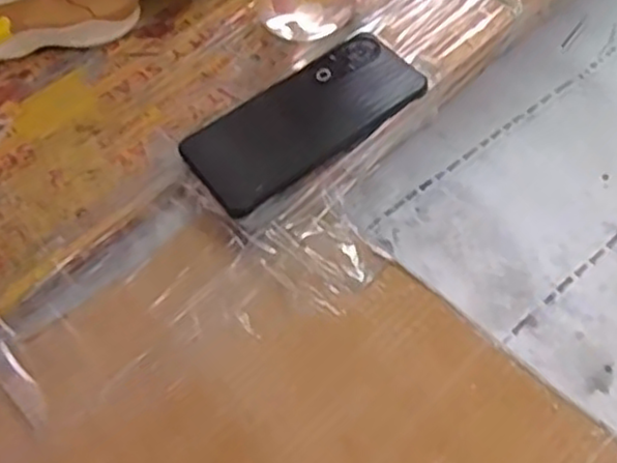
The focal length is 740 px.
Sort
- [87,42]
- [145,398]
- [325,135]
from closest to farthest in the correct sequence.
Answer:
[145,398] < [325,135] < [87,42]

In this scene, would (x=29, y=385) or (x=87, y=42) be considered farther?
(x=87, y=42)

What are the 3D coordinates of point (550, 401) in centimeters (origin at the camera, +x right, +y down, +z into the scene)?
(13.2, 9.2, 39.7)

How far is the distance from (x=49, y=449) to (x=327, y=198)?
21.9cm

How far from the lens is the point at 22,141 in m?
0.584

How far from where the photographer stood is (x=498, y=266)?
1.617 feet

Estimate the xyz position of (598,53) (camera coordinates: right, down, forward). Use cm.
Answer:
(24.5, -15.0, 59.1)

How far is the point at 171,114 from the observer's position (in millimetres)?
573

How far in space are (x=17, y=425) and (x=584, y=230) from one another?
14.67 inches

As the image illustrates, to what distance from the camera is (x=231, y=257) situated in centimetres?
48.6

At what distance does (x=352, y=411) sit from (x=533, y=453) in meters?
0.099

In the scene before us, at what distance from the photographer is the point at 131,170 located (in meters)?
0.545

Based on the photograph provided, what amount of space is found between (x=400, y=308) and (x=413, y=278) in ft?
0.073

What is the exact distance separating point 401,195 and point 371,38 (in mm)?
121

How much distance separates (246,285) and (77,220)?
0.135m

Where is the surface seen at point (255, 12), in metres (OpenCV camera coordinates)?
(-0.043, -0.184, 0.622)

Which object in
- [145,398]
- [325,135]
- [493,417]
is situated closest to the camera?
[493,417]

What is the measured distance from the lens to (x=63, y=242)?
0.522m

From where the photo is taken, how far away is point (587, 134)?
54.7cm

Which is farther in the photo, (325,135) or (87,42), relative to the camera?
(87,42)

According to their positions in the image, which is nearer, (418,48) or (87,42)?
(418,48)

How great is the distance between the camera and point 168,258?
1.636 feet

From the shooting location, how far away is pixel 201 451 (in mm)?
428
